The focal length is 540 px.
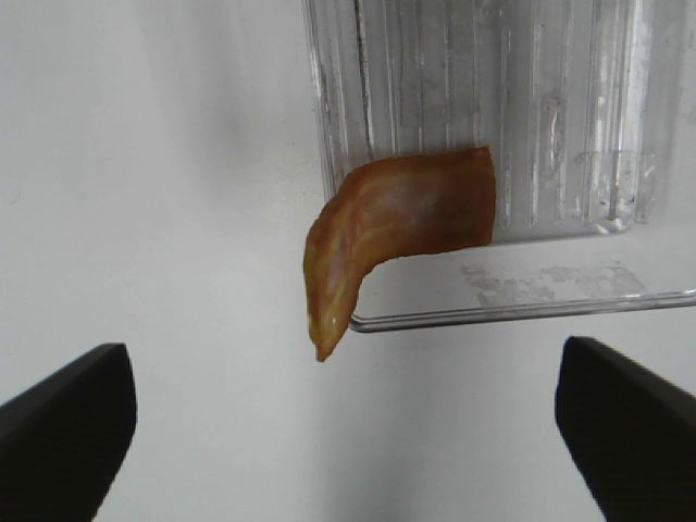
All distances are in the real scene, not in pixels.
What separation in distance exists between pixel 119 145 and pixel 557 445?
9.75 inches

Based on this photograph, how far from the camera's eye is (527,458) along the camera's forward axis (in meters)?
0.273

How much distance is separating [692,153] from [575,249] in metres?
0.059

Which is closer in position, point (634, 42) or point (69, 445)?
point (69, 445)

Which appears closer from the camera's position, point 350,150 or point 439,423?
point 350,150

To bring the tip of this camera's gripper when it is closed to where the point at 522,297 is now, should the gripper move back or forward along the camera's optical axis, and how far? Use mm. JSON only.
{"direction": "forward", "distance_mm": 75}

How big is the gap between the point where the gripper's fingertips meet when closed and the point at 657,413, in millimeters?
60

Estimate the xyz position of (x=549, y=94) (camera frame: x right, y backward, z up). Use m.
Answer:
(0.080, -0.212, 0.056)

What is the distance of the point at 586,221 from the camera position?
0.753ft

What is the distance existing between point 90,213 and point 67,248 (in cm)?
2.0

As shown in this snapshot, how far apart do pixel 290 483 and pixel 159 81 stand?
0.204 meters

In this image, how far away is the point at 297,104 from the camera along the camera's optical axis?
0.213 m

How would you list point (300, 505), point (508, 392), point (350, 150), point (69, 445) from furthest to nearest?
point (300, 505)
point (508, 392)
point (350, 150)
point (69, 445)

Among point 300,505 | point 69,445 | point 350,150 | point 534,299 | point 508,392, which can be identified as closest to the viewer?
point 69,445

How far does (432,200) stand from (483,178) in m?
0.022

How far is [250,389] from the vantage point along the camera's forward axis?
25.8 centimetres

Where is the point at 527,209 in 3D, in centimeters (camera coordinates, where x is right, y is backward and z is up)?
(7.7, -22.7, 1.2)

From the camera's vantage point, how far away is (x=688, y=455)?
80 millimetres

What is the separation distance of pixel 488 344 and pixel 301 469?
0.375ft

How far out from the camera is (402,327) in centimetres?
19.1

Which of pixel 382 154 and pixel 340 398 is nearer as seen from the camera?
pixel 382 154

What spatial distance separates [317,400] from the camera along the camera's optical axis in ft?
0.854

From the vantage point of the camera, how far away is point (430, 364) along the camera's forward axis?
0.833 feet

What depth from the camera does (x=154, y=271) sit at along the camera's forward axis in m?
0.236

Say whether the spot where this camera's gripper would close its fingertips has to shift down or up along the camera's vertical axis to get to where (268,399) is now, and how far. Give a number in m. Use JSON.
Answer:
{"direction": "down", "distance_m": 0.047}

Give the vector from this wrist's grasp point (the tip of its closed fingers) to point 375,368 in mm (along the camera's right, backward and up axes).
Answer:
(14, -133, -30)

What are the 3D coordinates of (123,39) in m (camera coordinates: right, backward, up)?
(-0.084, -0.205, 0.075)
